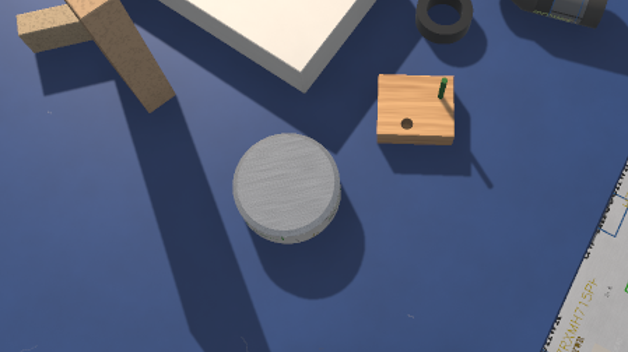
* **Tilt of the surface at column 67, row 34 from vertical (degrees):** 0°
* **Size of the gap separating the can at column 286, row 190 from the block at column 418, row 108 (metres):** 0.042 metres
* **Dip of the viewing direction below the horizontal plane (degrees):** 73°
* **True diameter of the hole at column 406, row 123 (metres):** 0.010 metres
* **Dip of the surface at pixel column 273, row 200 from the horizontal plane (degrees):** 0°
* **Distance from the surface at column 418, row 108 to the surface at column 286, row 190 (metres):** 0.131 metres
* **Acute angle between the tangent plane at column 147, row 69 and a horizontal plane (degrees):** 90°
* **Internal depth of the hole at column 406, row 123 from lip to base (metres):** 0.014 metres
